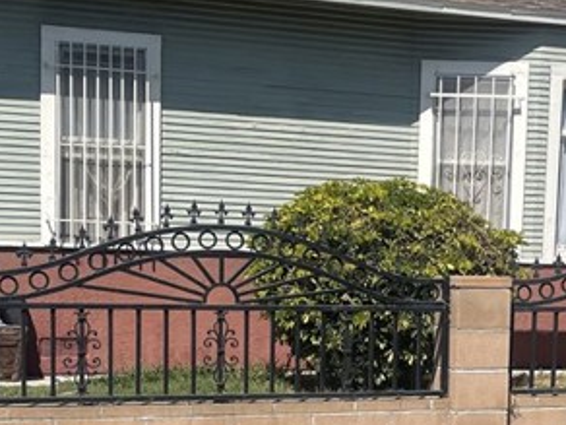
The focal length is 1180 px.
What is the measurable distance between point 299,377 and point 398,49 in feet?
16.8

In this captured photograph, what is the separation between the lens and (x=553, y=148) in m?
10.6

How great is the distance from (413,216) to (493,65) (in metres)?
3.79

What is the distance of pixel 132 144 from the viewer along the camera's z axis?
10.4 m

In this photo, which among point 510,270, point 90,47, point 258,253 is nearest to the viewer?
point 258,253

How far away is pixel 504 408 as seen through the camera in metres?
6.19

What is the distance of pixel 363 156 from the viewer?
10856mm

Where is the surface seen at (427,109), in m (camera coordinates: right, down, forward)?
(1.33, -0.95, 10.80)

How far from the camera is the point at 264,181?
10718 mm

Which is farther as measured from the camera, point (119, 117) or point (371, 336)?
point (119, 117)

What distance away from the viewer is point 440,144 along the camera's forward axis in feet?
35.6

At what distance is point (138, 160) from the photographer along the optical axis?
410 inches

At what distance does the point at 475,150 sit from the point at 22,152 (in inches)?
155

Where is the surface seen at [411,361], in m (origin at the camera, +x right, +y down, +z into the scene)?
(0.75, 0.86, 6.85)

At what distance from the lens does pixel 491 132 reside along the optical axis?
10740mm

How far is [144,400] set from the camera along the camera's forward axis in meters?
5.97

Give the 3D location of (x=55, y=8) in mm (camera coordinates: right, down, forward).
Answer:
(-1859, -1699, 10124)

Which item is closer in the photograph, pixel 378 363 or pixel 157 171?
pixel 378 363

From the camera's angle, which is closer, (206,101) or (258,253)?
(258,253)

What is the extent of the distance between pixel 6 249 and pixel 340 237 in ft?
12.7

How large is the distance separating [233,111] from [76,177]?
56.4 inches

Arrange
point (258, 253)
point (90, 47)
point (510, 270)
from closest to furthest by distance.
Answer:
point (258, 253) < point (510, 270) < point (90, 47)

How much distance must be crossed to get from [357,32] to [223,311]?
5.23 meters
